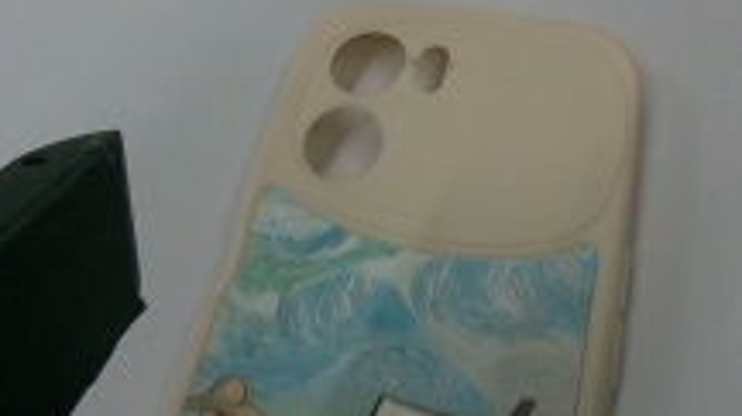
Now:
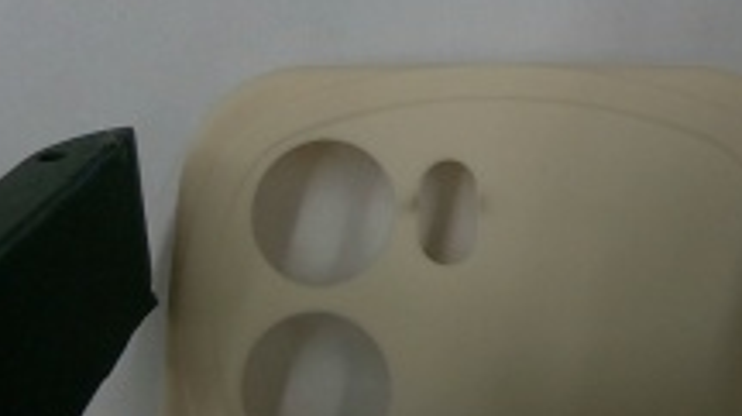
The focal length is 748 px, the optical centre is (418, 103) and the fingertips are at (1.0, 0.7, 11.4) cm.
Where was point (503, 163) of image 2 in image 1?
[468, 51]
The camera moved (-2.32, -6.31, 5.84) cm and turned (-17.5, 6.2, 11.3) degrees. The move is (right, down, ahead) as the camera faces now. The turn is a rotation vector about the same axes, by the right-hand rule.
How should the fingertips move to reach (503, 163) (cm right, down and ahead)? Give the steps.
Match in image 1: (468, 51)
Lens distortion: small
Corrected for the turn = (468, 51) rotated by (17.5, -6.2, -11.3) degrees = (352, -191)
Shift in y = -191 - 163 = -354 px
Pixels from centre = -191 - 103 = -294 px
Depth = (focal length * move down - pixels from centre * move ahead) / shift = (748 * (-6.31) - (-294) * 5.84) / (-354) = (-4719.88 - (-1716.96)) / (-354) = -3002.92 / (-354) = 8.5 cm
Right of the camera = (x - centre x) * depth / focal length = (503 - 418) * 8.5 / 748 = 1.0 cm
Down from the camera = (y - centre y) * depth / focal length = (163 - 103) * 8.5 / 748 = 0.7 cm
From the fingertips = (right, down, depth) - fingertips = (1.0, 0.7, 8.5) - (1.0, 0.7, 11.4) = (0.0, 0.0, -2.9) cm
Is that point where the fingertips would close? maybe
